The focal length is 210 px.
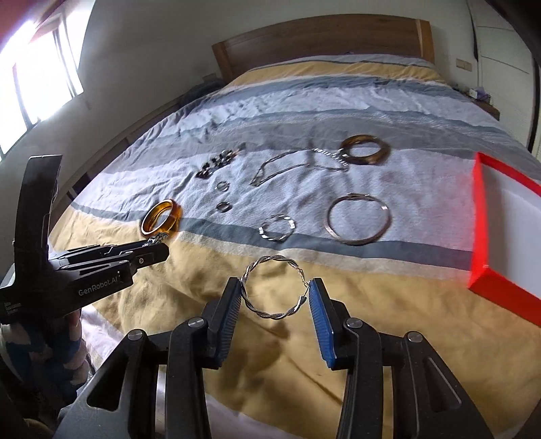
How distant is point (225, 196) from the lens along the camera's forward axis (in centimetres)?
29.7

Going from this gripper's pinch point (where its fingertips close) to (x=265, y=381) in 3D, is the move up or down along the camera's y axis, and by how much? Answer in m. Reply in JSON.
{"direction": "down", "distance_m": 0.079}

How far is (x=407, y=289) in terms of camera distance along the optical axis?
0.473 ft

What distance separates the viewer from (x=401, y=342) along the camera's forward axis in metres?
0.061

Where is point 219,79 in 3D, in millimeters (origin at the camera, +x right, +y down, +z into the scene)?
(-535, -1446, 1564)

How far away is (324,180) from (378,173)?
0.075m

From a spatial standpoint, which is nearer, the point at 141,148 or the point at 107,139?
the point at 141,148

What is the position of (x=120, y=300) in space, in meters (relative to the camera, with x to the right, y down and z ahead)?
(-0.201, 0.092, 0.205)

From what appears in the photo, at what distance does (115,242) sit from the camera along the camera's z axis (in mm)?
298

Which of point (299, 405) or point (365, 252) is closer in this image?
point (299, 405)

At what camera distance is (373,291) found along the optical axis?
153 millimetres

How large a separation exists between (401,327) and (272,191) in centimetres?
22.1

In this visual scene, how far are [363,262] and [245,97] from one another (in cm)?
100.0

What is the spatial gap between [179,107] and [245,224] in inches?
79.31

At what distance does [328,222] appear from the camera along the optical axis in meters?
0.218

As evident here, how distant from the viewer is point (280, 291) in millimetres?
178

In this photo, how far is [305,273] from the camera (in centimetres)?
18.4

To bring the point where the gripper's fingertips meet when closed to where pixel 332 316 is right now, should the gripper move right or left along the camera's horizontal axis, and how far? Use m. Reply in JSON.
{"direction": "right", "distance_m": 0.022}

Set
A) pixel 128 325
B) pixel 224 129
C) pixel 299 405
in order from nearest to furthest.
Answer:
1. pixel 299 405
2. pixel 128 325
3. pixel 224 129

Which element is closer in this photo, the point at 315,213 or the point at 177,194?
the point at 315,213

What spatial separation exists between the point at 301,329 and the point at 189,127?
0.817 metres

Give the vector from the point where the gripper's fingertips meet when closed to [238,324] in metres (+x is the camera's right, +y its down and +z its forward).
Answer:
(-0.033, 0.045, 0.036)

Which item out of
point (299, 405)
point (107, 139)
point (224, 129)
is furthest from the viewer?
point (107, 139)

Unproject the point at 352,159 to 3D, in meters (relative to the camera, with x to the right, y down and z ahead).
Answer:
(0.113, -0.102, 0.277)

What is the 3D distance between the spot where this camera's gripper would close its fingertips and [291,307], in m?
0.047

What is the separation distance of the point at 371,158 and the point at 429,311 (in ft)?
0.716

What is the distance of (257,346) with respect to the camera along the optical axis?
14.8cm
